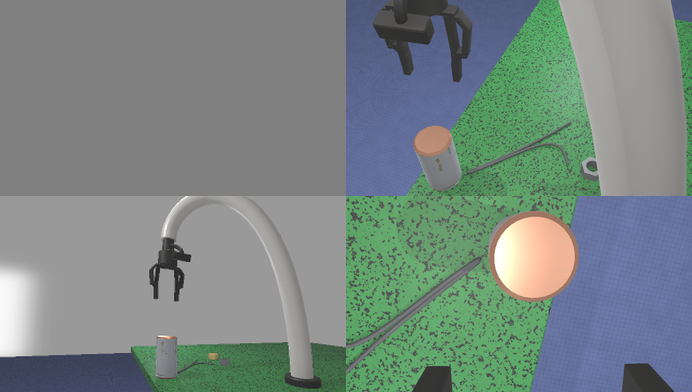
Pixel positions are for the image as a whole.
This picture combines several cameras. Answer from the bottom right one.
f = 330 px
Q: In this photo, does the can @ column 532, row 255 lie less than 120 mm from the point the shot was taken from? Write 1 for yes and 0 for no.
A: 0
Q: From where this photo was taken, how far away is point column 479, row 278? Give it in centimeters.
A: Roughly 36.1 cm
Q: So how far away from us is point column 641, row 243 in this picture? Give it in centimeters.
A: Roughly 104.3 cm
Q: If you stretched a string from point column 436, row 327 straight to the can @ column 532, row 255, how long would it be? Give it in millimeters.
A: Roughly 177 mm
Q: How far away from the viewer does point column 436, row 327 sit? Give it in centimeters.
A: Roughly 36.9 cm
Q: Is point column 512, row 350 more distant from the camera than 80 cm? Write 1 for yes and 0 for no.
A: 0
